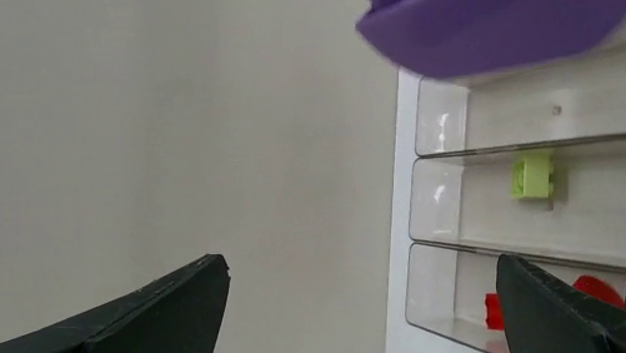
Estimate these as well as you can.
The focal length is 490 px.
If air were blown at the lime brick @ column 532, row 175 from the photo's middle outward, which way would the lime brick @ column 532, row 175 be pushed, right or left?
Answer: Right
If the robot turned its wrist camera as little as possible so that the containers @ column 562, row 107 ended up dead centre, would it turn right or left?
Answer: Right
